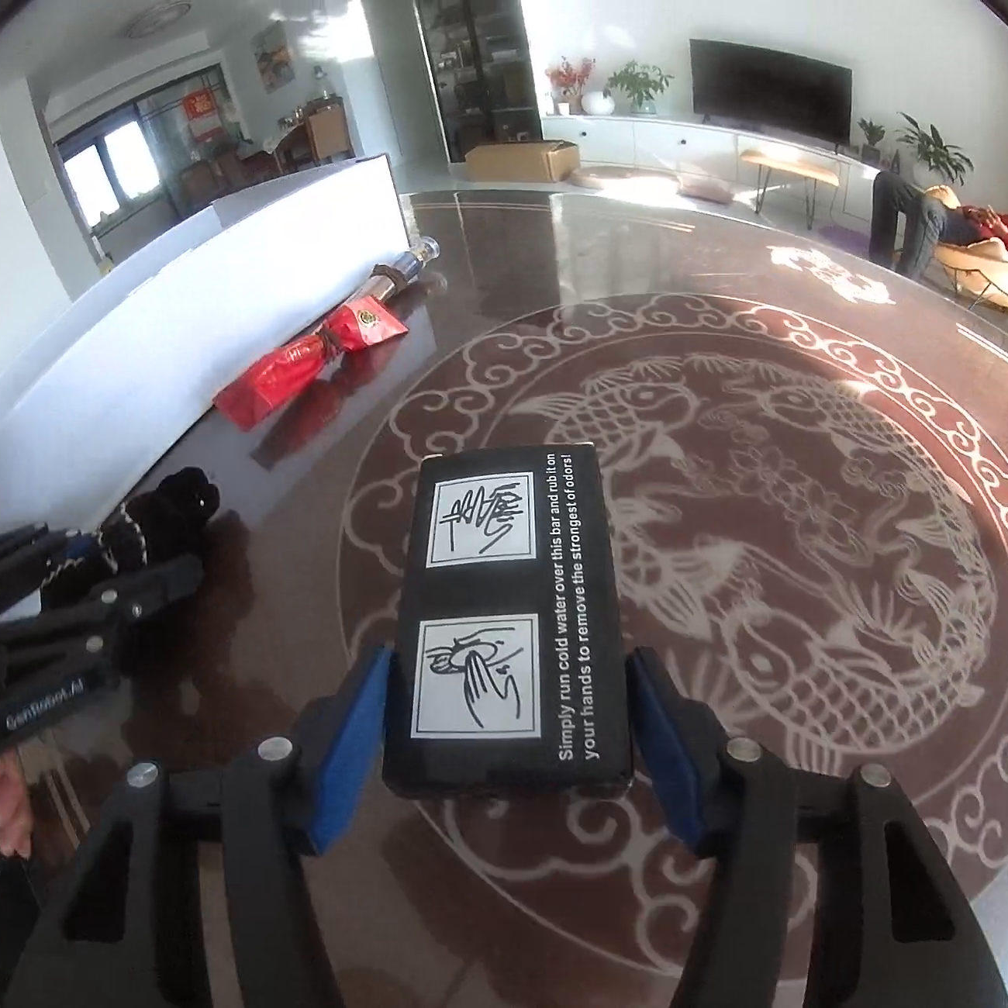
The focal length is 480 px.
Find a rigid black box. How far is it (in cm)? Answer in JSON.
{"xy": [507, 684], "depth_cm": 10.3}
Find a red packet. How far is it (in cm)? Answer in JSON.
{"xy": [284, 372], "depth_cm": 22.4}
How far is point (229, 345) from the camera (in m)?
0.25
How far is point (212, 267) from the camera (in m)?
0.21
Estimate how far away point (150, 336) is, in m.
0.20
